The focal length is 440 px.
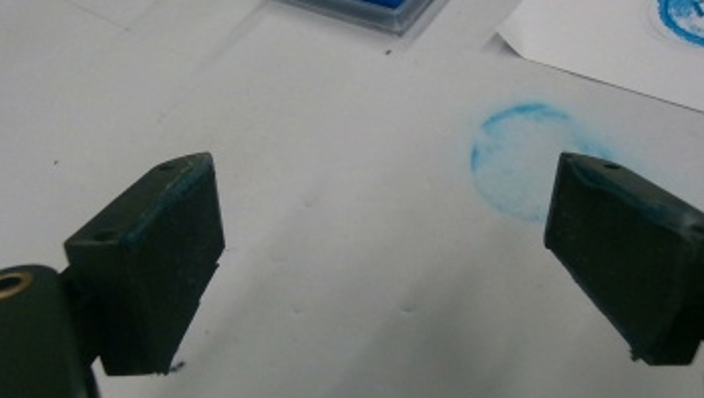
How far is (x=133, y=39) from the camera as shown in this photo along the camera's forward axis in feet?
0.832

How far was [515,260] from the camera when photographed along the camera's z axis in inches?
5.30

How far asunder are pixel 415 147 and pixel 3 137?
22.1 cm

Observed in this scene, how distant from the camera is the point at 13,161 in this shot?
222mm

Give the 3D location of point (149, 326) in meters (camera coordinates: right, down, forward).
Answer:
(-0.034, 0.021, 0.073)

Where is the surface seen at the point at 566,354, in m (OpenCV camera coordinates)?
(0.059, 0.043, 0.118)

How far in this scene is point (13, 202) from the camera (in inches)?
8.11

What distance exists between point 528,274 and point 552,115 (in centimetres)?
6.3

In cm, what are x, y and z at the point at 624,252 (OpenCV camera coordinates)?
(5.0, 1.0, 7.8)

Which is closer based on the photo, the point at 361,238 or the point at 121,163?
the point at 361,238

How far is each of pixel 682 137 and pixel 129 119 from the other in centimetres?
23.2

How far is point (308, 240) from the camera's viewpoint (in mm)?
156

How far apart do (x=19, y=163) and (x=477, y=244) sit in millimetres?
223

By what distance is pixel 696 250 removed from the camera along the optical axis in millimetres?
65

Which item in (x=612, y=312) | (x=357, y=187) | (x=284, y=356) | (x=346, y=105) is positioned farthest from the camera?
(x=346, y=105)

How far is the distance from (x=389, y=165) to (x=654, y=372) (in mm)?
103

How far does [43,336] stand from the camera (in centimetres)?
5.7

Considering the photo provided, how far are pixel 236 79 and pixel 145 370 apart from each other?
0.538ft

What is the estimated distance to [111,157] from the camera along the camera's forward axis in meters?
0.205

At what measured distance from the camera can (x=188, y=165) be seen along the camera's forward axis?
0.311 ft

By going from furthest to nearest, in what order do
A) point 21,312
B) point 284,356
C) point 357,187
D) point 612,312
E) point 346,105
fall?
1. point 346,105
2. point 357,187
3. point 284,356
4. point 612,312
5. point 21,312

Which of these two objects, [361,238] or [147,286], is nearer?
[147,286]

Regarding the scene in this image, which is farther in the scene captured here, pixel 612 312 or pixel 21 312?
pixel 612 312
